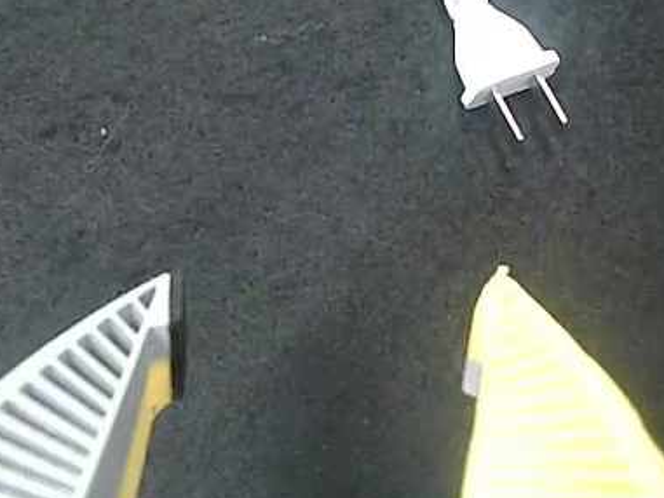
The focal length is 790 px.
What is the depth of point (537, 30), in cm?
21.7
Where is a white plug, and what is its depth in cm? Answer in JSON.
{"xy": [501, 56], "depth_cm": 20.2}
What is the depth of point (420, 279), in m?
0.19
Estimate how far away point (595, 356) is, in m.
0.19
